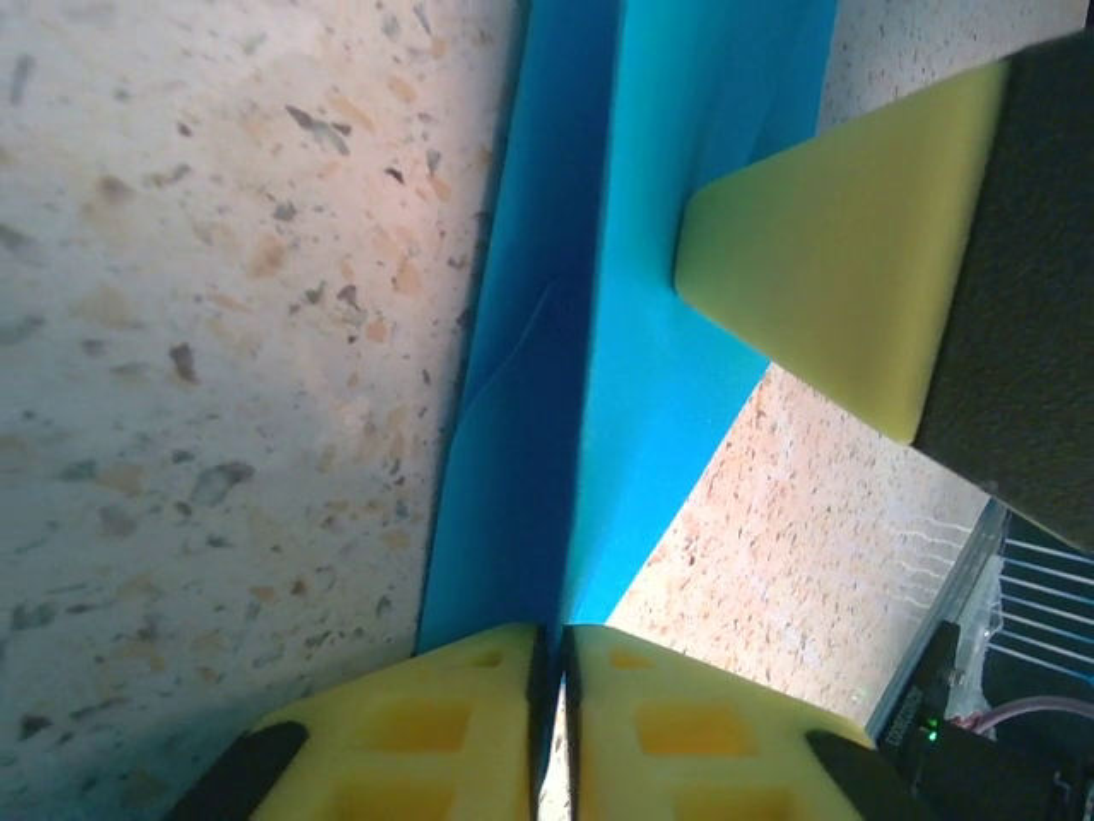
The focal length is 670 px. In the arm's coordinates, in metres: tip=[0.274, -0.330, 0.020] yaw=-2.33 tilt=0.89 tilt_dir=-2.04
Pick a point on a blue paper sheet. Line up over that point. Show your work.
Blue paper sheet: pixel (605, 392)
Going straight down, the gripper lands at: (555, 654)
Offset right in the image ≈ 0.014 m
Offset up in the image ≈ 0.035 m
Image right, in the arm's axes = (cos(yaw), sin(yaw)) = (cos(-2.33), sin(-2.33)) = (-0.688, -0.725)
Image up, in the arm's axes = (-sin(yaw), cos(yaw)) = (0.725, -0.688)
Move = offset right · image right + offset up · image up = 0.014 · (-0.688, -0.725) + 0.035 · (0.725, -0.688) = (0.016, -0.034) m
New position = tip + move = (0.274, -0.330) + (0.016, -0.034) = (0.290, -0.364) m
Length of the move = √(0.016² + (-0.034)²) = 0.038 m
Lined up already (within 0.02 m)? 0.038 ≥ 0.02, so no
